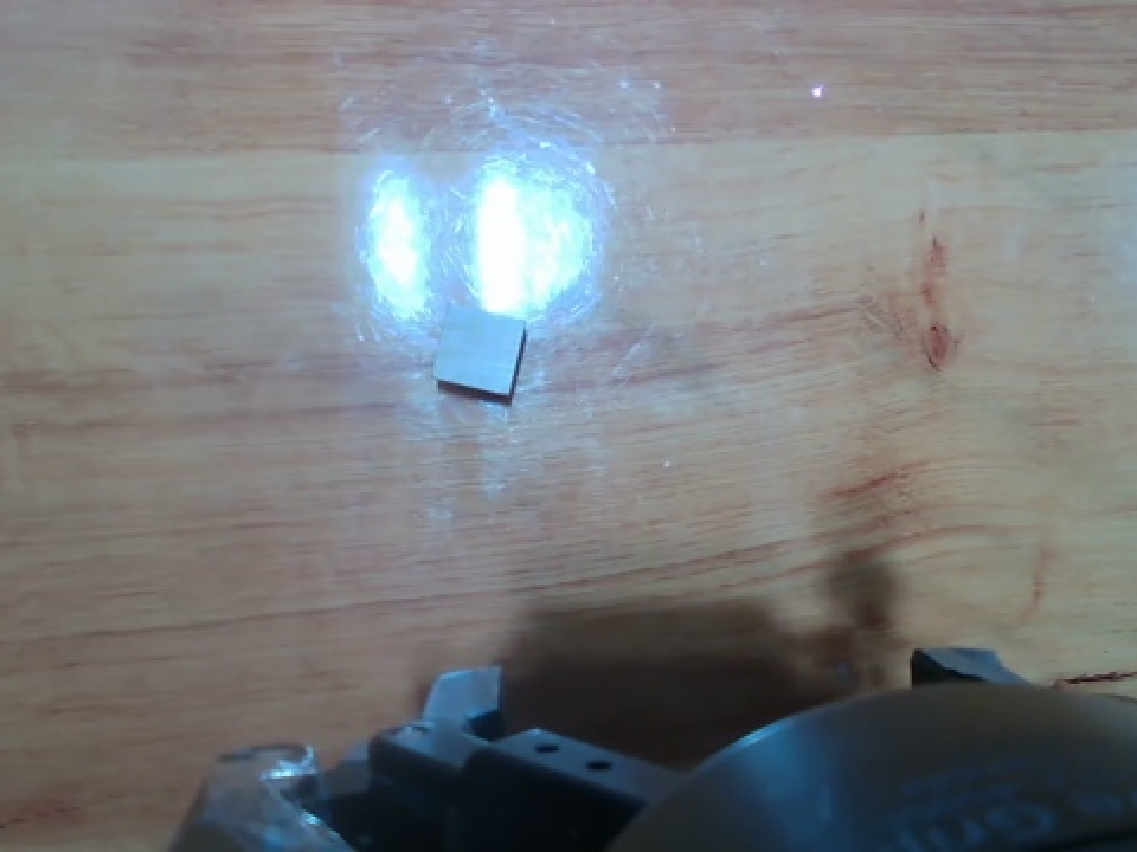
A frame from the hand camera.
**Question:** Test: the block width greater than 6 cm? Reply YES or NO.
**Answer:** NO

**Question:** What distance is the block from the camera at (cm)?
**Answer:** approx. 39.8 cm

